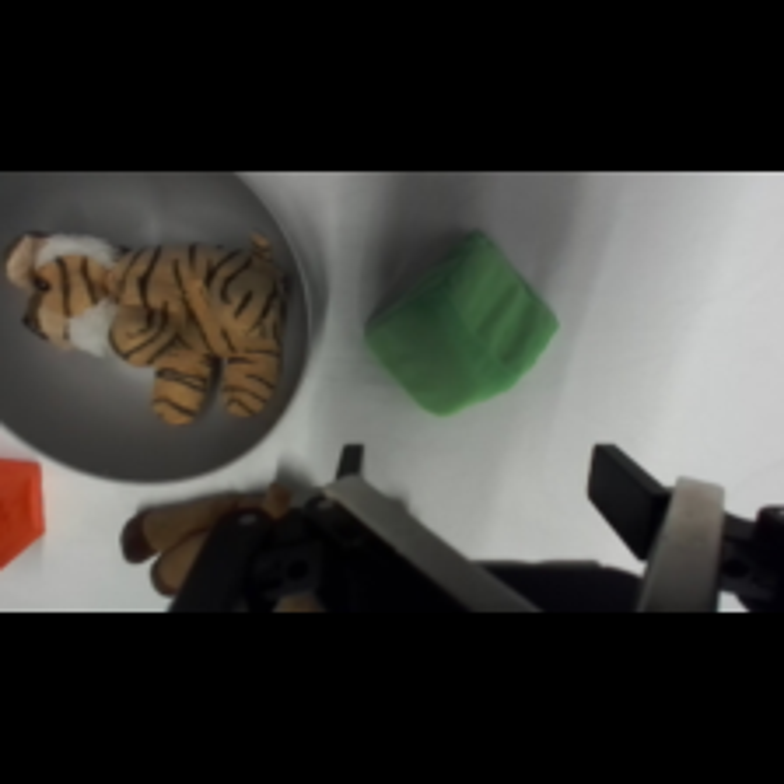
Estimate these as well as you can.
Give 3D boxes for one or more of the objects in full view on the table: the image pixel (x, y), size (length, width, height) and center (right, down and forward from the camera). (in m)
green cube: [474, 327], [0.093, 0.074, 0.047], [0.040, -0.035, 0.246] m

